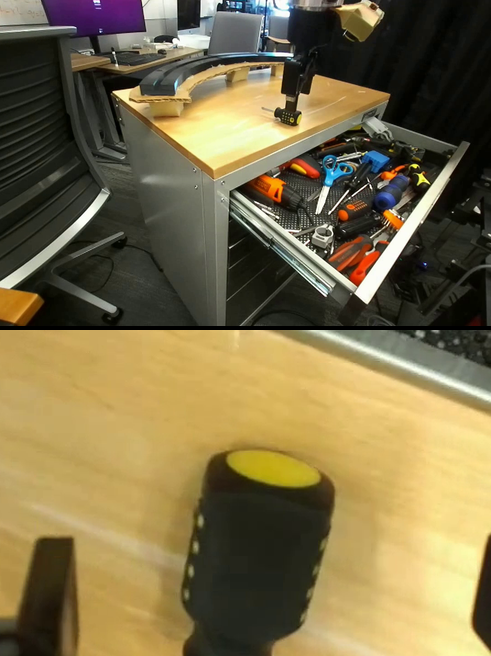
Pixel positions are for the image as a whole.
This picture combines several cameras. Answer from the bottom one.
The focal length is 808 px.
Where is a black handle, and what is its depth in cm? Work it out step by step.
Location: (258, 557)
Endpoints: (182, 584), (307, 609)
Apparent span = sqrt((307 - 182)^2 + (609 - 584)^2) = 127 px
Real span: about 3.2 cm
Depth = focal length * real span / apparent span = 808 * 3.2 / 127 = 20.4 cm
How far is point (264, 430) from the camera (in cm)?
21.1
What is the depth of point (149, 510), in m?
0.23
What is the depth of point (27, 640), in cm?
11.3
